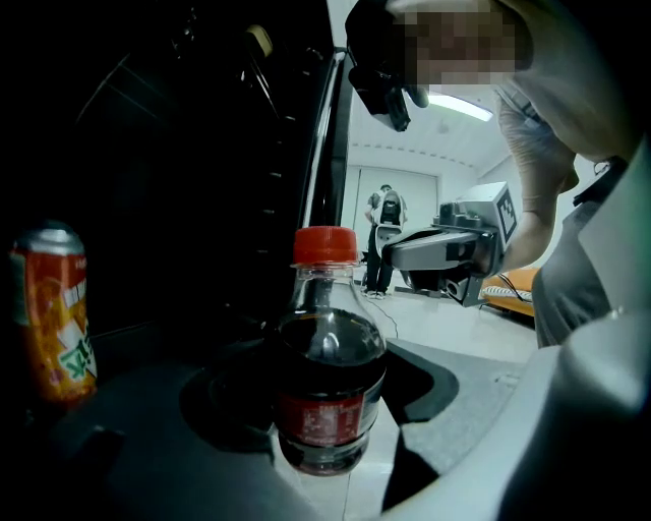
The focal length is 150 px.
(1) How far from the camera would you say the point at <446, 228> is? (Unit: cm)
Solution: 17.3
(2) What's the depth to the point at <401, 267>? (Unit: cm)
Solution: 14.8
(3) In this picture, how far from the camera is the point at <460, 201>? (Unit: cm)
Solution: 16.5
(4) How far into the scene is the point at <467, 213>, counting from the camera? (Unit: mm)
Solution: 163
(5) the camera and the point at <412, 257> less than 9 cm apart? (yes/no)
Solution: no
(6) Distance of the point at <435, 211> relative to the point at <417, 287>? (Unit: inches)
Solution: 168.2
